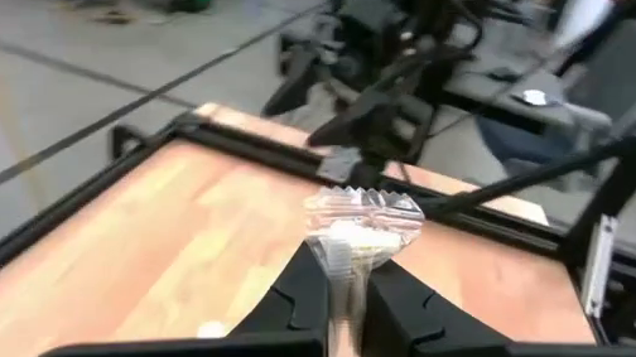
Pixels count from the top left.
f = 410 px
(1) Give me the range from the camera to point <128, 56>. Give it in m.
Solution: 3.22 metres
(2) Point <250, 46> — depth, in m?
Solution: 4.08 metres
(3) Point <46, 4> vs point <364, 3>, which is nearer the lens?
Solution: point <364, 3>
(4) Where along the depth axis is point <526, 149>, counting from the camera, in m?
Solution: 1.84 metres
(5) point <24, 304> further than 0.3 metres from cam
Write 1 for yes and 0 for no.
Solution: 1
